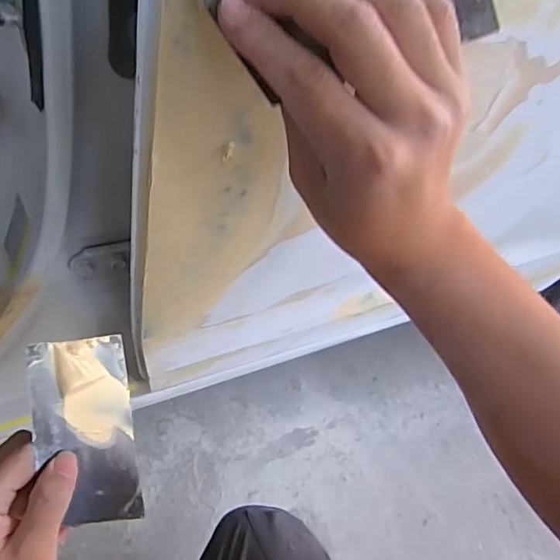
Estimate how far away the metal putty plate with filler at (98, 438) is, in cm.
33.3
